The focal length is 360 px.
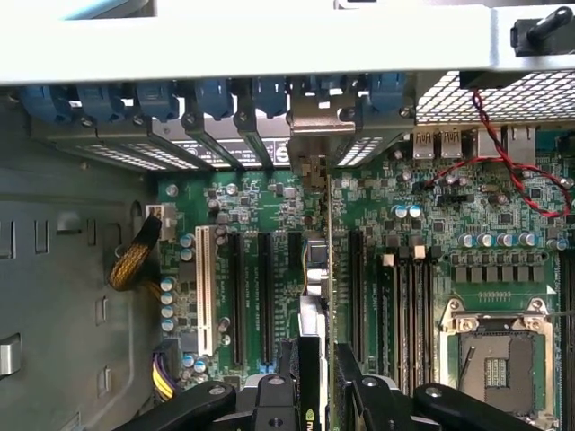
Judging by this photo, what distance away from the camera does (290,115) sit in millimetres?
135

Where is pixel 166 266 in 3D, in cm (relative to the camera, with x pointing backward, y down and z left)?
(-24.6, 3.2, 8.4)

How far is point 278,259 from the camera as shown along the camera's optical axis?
24.5cm

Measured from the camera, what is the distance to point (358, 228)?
24.4cm

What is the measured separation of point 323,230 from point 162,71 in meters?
0.162

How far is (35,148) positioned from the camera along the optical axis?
14.1 centimetres

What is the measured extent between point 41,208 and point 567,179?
1.011 feet

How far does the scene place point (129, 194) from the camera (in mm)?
222

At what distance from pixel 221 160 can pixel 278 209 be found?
0.057 m

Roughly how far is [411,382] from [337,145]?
17.7 centimetres

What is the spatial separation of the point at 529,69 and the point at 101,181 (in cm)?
19.2

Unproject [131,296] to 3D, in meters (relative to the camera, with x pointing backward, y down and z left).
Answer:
(-0.222, 0.049, 0.098)

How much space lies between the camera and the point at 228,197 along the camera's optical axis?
246 millimetres

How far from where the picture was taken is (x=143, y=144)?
15.1 centimetres

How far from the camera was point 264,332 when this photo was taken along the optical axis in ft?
0.797

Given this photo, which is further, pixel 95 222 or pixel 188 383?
pixel 188 383

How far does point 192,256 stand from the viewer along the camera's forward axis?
24.1 cm

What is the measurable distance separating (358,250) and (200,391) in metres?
0.157

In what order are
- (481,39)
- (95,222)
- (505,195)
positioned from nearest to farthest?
(481,39) < (95,222) < (505,195)

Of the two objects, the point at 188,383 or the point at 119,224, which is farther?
the point at 188,383

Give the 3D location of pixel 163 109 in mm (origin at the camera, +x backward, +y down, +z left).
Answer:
(-127, -40, 44)

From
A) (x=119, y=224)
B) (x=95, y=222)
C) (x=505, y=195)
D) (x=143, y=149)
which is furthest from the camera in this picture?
(x=505, y=195)

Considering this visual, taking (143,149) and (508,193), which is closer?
(143,149)
